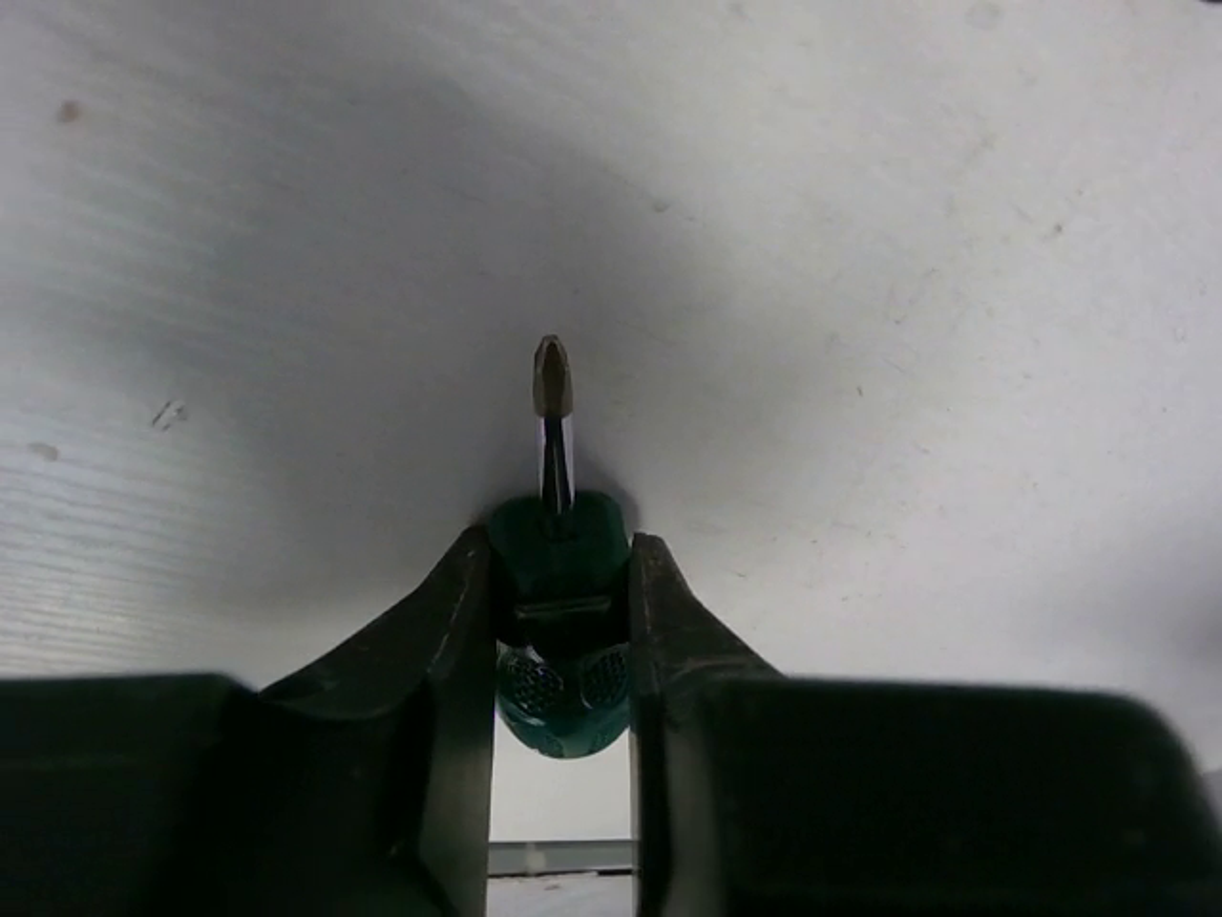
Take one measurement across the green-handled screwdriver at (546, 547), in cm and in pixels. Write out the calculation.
Physical span ≈ 2.4 cm
Edges: (495, 551), (626, 543)
Span in pixels = √((626 − 495)² + (551 − 543)²) = 131 px
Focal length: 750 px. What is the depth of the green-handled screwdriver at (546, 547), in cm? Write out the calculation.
Distance = focal length × physical span ÷ span in pixels = 750 × 2.4 ÷ 131 = 13.7 cm
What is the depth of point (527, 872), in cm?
35.0
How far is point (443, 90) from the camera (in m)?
0.083
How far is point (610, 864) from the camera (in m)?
0.367
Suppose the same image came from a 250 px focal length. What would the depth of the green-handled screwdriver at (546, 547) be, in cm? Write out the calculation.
Distance = focal length × physical span ÷ span in pixels = 250 × 2.4 ÷ 131 = 4.6 cm
